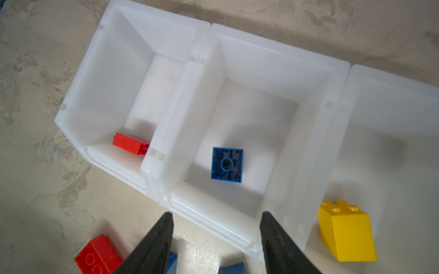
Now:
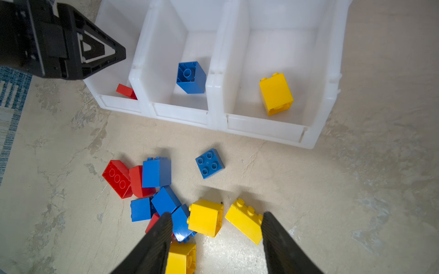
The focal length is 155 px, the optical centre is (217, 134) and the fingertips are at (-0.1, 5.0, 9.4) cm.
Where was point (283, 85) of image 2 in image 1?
[366, 235]
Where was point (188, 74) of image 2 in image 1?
[228, 166]
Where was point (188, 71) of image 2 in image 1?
[229, 161]
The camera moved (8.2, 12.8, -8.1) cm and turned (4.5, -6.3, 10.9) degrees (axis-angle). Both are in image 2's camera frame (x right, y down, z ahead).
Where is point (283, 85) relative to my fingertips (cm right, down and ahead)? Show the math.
Match in image 1: (366, 235)
Lens distortion: small
Corrected for the turn = (366, 235) rotated by (-4.5, 6.3, -10.9) degrees = (435, 230)
Disparity in x = 435 - 283 = 152 px
Pixels from centre = 435 - 217 = 218 px
Depth = (focal length * move right - pixels from centre * move ahead) / disparity = (155 * 8.2 - 218 * (-8.1)) / 152 = (1271 - (-1765.8)) / 152 = 3036.8 / 152 = 20.0 cm
Right of the camera ~ 8.6 cm
Down from the camera ~ -6.0 cm
From the fingertips = (right, down, depth) - fingertips = (8.6, -6.0, 20.0) - (-0.1, 5.0, 9.4) = (8.7, -11.0, 10.6) cm
Between the fingers? no
